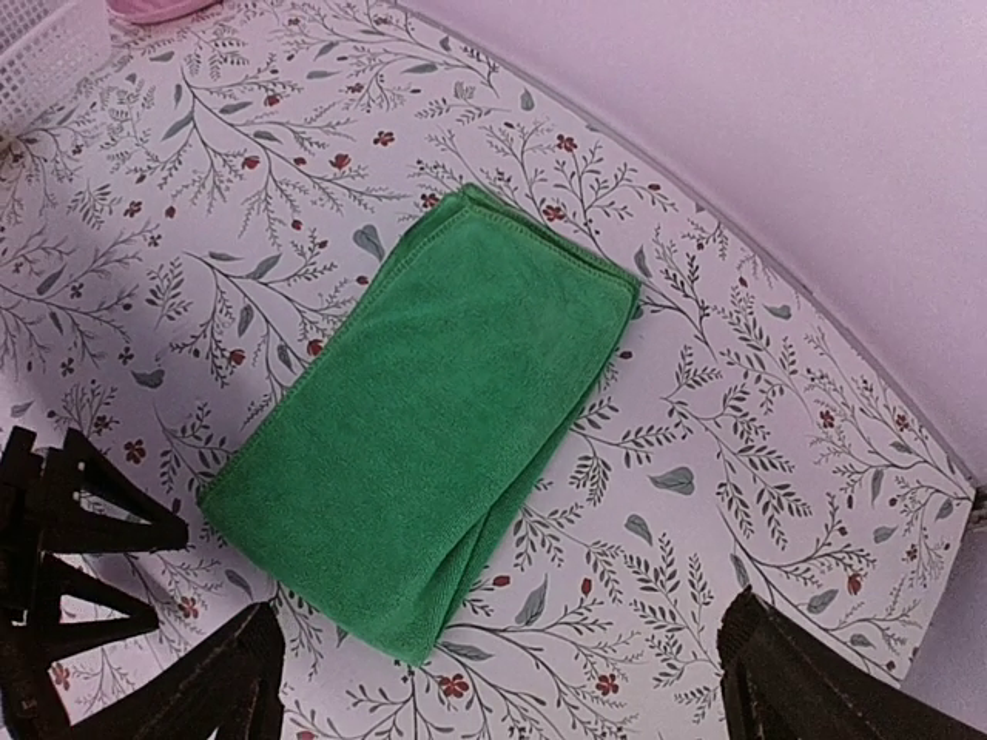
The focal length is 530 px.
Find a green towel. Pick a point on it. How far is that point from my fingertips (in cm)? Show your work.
Where the fingertips would meet: at (502, 635), depth ≈ 9.3 cm
Green towel: at (378, 486), depth ≈ 28.3 cm
Forward = object depth − fingertip depth = 28.3 − 9.3 = 19.0 cm
Right of the fingertips ≈ -6.7 cm
Down from the fingertips ≈ 1.4 cm
Total distance = √(forward² + right² + down²) = √(19.0² + (-6.7)² + 1.4²) = 20.2 cm
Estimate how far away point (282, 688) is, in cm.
24.6
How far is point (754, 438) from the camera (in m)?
0.330
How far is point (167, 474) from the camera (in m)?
0.279
